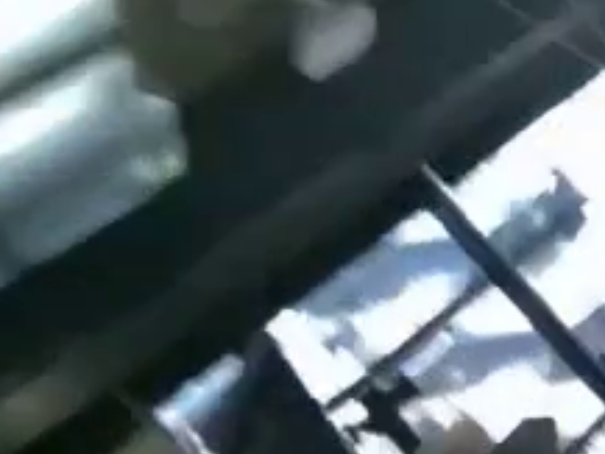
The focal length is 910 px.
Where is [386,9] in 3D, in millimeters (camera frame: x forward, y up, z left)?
(3677, 852, -338)

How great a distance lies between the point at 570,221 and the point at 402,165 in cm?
66.8

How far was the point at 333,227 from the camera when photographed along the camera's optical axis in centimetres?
344.2

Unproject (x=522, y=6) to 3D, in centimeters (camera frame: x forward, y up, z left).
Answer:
(364.1, 89.3, -88.1)

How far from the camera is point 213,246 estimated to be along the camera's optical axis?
136.18 inches

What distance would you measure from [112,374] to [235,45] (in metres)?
1.232

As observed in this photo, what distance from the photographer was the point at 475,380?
3.242m

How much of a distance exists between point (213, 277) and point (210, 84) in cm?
69.2

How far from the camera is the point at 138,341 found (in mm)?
3383

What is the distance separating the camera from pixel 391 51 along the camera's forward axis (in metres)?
3.624

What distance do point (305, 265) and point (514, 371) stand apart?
0.855 metres

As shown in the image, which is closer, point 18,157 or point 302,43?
point 18,157

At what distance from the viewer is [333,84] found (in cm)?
360.0

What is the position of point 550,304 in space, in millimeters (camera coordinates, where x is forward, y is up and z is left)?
(3262, -284, -906)

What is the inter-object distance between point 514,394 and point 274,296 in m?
0.936

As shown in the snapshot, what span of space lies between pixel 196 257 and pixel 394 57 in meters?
1.069

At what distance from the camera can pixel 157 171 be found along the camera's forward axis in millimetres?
3536

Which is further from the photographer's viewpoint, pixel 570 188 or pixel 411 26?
pixel 411 26

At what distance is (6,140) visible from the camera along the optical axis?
10.745 feet

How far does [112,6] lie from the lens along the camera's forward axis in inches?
127.73

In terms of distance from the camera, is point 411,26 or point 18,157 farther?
point 411,26
